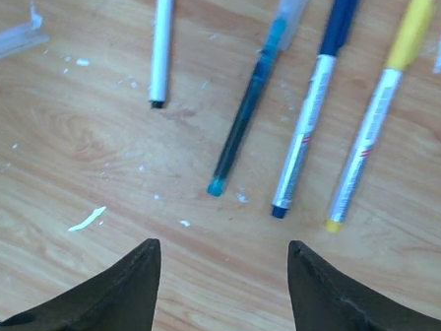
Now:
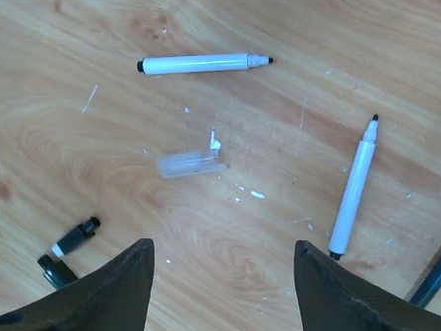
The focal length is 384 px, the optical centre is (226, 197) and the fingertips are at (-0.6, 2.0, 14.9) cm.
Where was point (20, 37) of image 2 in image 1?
out of view
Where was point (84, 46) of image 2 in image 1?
out of view
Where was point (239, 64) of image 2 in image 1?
out of view
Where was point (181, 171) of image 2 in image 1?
[8, 49]
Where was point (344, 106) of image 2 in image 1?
out of view
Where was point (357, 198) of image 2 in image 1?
[165, 44]
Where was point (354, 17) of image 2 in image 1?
out of view
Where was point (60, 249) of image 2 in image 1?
out of view
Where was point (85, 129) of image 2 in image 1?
out of view
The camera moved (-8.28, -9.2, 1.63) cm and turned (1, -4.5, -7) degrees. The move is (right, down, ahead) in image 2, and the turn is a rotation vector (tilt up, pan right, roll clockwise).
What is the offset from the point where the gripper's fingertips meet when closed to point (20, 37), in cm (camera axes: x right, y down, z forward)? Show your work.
Same point in image 1: out of view, so can't triangulate
Depth by eye ≈ 26.8 cm
Right of the camera ≈ -14.6 cm
Down from the camera ≈ -11.3 cm
From the fingertips = (right, down, depth) - fingertips = (-14.6, -11.3, 26.8) - (-0.6, 2.0, 14.9) = (-14.0, -13.3, 11.9) cm
Between the fingers? no
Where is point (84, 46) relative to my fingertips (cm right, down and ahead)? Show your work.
Same point in image 1: out of view, so can't triangulate
Depth by eye ≈ 25.7 cm
Right of the camera = (x - centre x) · depth / focal length = (84 - 226) · 25.7 / 384 = -9.5 cm
Down from the camera = (y - centre y) · depth / focal length = (46 - 197) · 25.7 / 384 = -10.1 cm
From the fingertips = (right, down, depth) - fingertips = (-9.5, -10.1, 25.7) - (-0.6, 2.0, 14.9) = (-8.9, -12.1, 10.8) cm
Between the fingers? no
